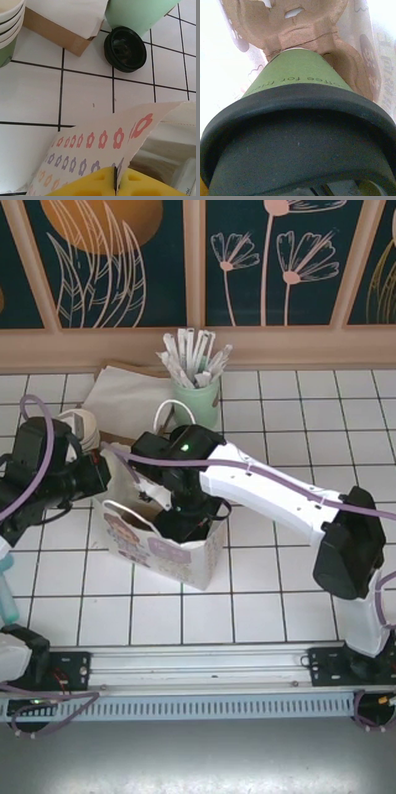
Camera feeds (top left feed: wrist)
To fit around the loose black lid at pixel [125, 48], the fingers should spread 89mm.
